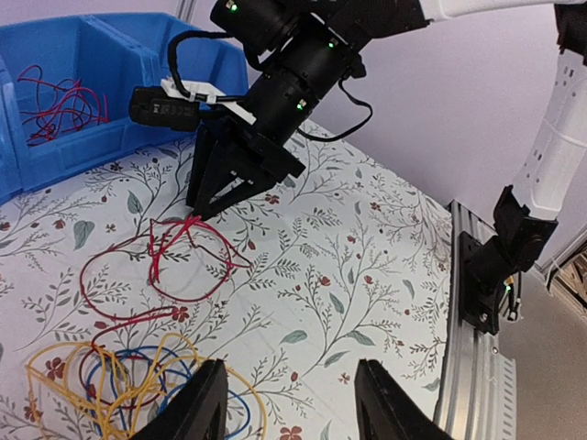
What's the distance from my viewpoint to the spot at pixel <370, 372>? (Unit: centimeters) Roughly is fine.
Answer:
Approx. 8 cm.
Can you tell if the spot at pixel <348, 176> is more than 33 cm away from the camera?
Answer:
Yes.
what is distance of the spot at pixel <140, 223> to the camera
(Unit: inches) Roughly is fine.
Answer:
Approx. 10 in.
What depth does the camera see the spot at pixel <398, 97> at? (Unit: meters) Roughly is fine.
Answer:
Approx. 0.53 m.
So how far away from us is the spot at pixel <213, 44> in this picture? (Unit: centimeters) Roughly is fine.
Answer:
Approx. 39 cm.
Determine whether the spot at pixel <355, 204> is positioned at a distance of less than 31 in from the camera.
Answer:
Yes.
